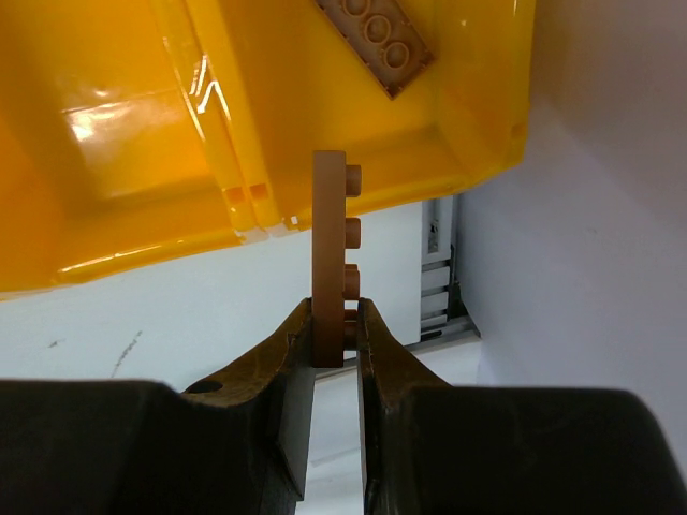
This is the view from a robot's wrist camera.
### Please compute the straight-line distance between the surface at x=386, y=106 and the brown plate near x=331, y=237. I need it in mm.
I get 139 millimeters.

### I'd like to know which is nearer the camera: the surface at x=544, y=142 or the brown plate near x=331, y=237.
The brown plate near x=331, y=237, I think.

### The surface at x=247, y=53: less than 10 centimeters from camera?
no

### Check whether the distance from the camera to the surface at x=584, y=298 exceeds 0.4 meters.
no

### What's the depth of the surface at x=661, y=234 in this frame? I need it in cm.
Approximately 16.2 centimeters.

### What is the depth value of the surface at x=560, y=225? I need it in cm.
Around 22.3 centimeters.

